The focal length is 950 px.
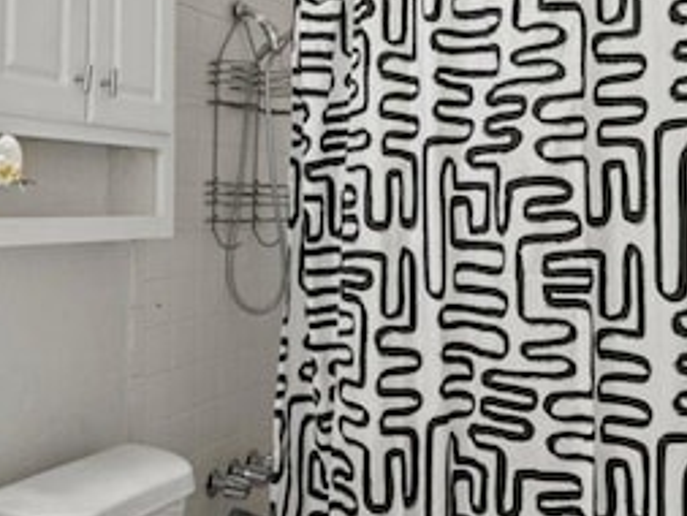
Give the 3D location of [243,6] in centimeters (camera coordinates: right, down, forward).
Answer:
(-28, -69, 254)

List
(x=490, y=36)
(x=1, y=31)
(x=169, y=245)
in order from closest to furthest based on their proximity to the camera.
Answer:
(x=1, y=31) → (x=490, y=36) → (x=169, y=245)

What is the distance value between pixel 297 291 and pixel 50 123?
66cm

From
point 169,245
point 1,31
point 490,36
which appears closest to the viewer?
point 1,31

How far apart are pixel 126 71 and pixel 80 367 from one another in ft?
2.12

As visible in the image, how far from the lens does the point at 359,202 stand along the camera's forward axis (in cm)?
192

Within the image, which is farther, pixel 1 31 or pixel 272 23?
pixel 272 23

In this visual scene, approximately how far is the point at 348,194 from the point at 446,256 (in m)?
0.24

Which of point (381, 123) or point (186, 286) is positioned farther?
point (186, 286)

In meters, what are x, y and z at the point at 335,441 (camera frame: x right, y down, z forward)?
(-0.02, 0.37, 1.99)

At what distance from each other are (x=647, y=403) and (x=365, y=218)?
614 millimetres

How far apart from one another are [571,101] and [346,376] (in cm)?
70

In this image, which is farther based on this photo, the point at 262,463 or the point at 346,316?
the point at 262,463

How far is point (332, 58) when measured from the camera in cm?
199

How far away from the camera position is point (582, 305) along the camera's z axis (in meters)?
1.78

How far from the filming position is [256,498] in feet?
8.84

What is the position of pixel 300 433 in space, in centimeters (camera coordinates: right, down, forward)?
(-10, 37, 206)

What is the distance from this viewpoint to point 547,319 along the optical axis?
1.81 m

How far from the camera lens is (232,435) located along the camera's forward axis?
102 inches

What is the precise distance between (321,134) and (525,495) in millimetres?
817

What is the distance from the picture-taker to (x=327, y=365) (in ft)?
6.62

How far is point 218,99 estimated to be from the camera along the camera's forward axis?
8.07 ft

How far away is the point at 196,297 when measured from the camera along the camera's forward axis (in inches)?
95.3
